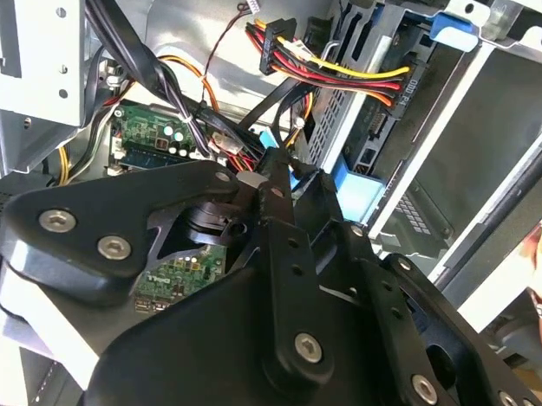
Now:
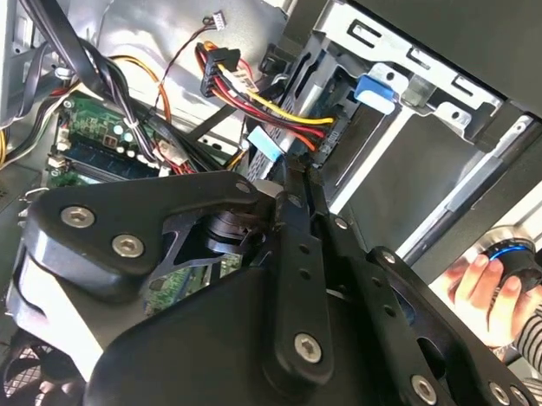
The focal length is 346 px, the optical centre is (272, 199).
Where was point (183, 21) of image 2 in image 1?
[218, 11]
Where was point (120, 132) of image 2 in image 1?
[170, 132]
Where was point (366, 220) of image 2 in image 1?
[434, 183]
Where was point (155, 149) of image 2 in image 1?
[210, 142]
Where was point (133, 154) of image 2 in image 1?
[185, 153]
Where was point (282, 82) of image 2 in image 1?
[334, 49]
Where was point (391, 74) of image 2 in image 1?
[470, 6]
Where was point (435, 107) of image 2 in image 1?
[519, 37]
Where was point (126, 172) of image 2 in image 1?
hidden
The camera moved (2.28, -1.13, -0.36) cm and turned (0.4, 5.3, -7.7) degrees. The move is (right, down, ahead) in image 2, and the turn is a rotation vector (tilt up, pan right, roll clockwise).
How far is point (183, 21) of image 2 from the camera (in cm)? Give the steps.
Same point in image 1: (218, 11)
Lens distortion: small
Corrected for the turn = (218, 11) rotated by (-0.4, -5.3, 7.7) degrees = (211, 3)
Shift in x = 211 − 183 = 28 px
Pixels from centre = 211 − 272 = -61 px
Depth = (focal length × move right − pixels from centre × move ahead) ÷ shift = (346 × 2.28 − (-61) × (-0.36)) ÷ 28 = (788.88 − 21.96) ÷ 28 = 766.92 ÷ 28 = 27.4 cm
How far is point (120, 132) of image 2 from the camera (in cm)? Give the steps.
Same point in image 1: (170, 132)
Lens distortion: small
Corrected for the turn = (170, 132) rotated by (-0.4, -5.3, 7.7) degrees = (145, 117)
Shift in x = 145 − 120 = 25 px
Pixels from centre = 145 − 272 = -127 px
Depth = (focal length × move right − pixels from centre × move ahead) ÷ shift = (346 × 2.28 − (-127) × (-0.36)) ÷ 25 = (788.88 − 45.72) ÷ 25 = 743.16 ÷ 25 = 29.7 cm
